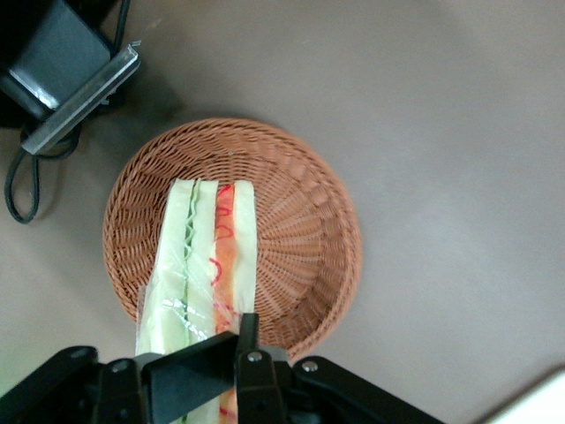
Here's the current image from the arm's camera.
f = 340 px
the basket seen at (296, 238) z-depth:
0.41 m
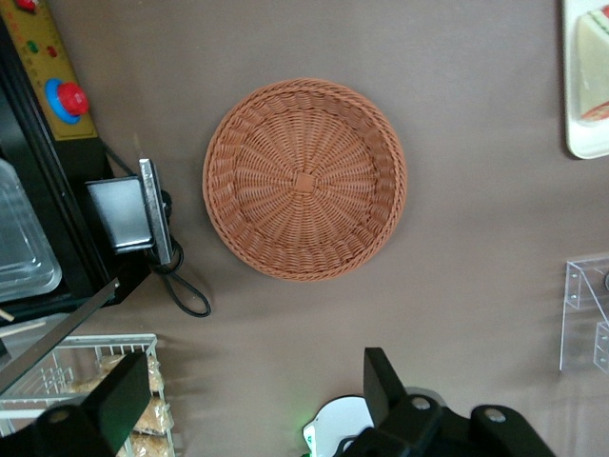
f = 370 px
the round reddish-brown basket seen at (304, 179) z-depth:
0.57 m
